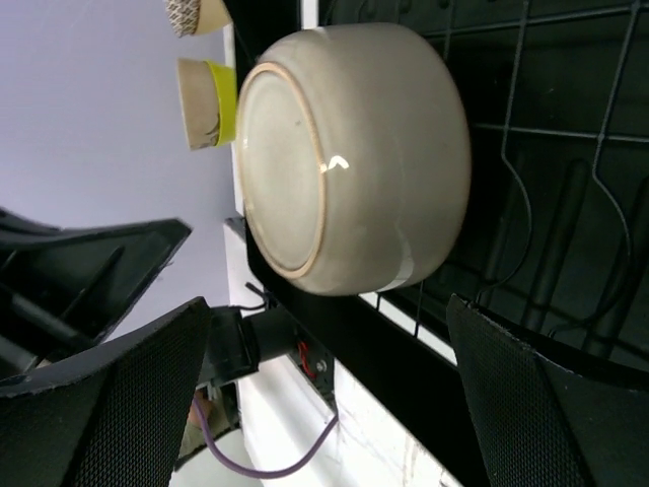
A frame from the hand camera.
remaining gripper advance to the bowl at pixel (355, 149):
4 cm.
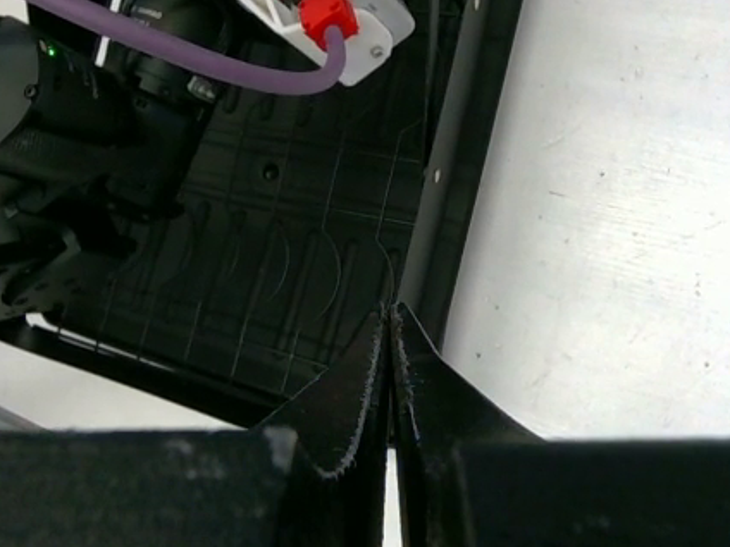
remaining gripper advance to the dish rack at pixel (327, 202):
21 cm.
